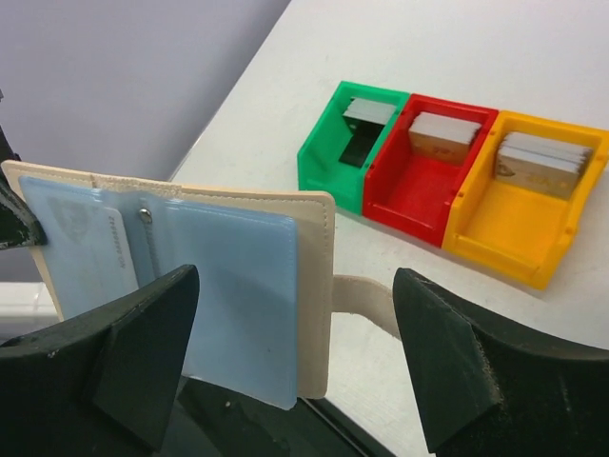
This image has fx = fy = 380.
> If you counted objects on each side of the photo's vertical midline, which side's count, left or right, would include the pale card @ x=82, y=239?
left
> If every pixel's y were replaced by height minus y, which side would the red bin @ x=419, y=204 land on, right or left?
right
